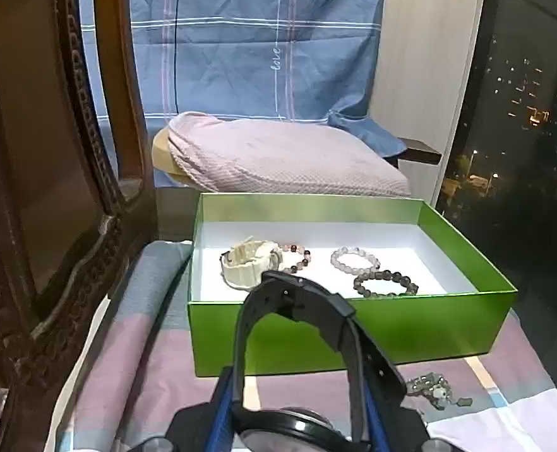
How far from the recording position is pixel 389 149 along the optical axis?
39.09 inches

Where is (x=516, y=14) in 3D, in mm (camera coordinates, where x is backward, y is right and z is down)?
(-925, 731, -706)

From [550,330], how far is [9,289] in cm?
106.6

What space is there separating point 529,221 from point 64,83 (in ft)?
3.607

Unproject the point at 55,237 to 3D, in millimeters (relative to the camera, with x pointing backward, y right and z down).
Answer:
(-209, -135, 3)

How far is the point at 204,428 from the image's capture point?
82 mm

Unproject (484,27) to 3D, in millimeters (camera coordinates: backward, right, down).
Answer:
(-1065, 682, -706)

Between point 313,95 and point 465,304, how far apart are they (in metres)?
0.926

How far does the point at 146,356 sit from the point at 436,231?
342 millimetres

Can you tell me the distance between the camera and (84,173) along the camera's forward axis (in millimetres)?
256

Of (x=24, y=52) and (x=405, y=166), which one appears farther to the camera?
(x=405, y=166)

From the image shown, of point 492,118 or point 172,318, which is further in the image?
point 492,118

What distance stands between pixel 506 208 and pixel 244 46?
899 millimetres

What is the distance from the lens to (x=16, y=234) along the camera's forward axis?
6.53 inches

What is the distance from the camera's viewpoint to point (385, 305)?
0.884 feet

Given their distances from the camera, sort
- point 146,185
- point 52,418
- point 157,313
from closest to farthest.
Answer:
point 52,418 → point 157,313 → point 146,185

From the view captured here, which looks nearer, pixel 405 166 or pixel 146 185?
pixel 146 185

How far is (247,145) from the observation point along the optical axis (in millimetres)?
599

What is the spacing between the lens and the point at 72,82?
0.230m

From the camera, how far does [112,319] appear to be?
281mm

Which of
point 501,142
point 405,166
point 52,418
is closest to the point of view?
point 52,418

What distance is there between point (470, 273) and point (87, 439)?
36.5 centimetres

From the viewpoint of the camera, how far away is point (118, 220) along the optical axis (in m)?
0.306
